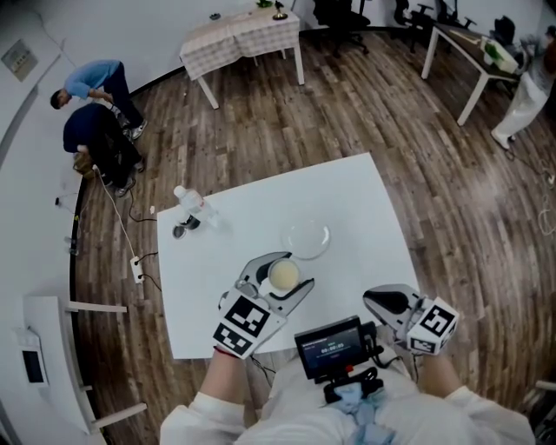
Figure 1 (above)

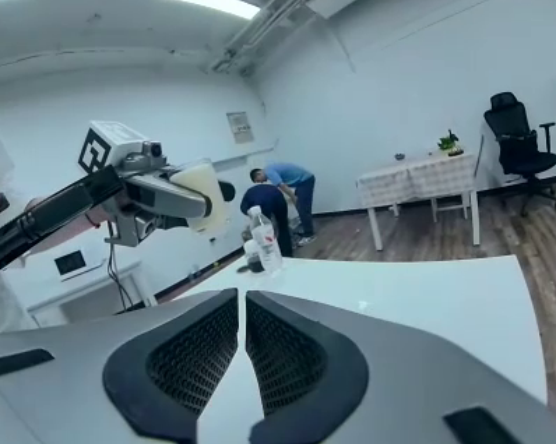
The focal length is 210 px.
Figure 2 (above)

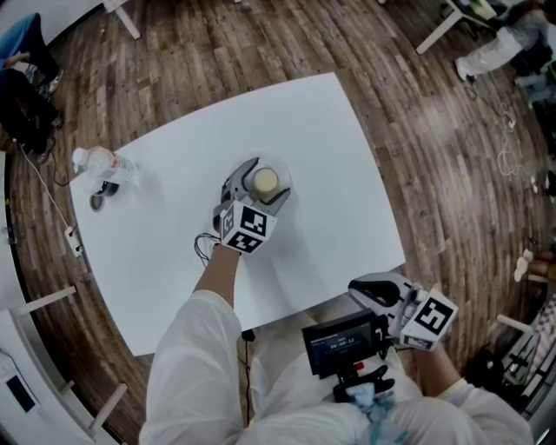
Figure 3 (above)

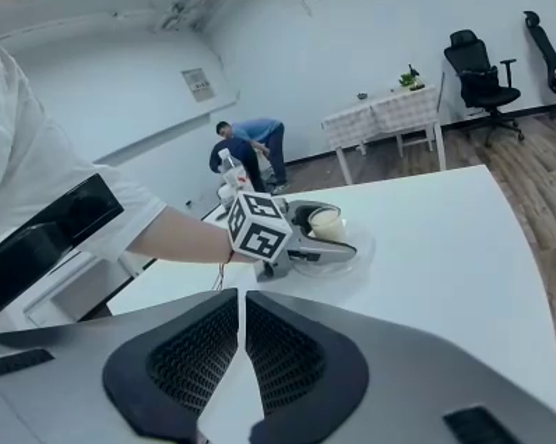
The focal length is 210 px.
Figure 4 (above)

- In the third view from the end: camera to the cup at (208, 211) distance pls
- 0.20m.
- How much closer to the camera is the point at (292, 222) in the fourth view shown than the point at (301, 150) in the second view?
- 3.12m.
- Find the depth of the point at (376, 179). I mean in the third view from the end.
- 1.81m.
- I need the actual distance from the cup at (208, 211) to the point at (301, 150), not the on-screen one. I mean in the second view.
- 3.52m.
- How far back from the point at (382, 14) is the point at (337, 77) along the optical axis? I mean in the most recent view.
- 0.74m.
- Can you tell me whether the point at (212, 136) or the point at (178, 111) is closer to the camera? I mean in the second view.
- The point at (178, 111).
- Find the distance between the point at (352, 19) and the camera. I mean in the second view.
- 2.09m.
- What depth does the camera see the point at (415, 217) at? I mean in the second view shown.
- 2.48m.
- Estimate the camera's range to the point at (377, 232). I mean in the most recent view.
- 0.40m.
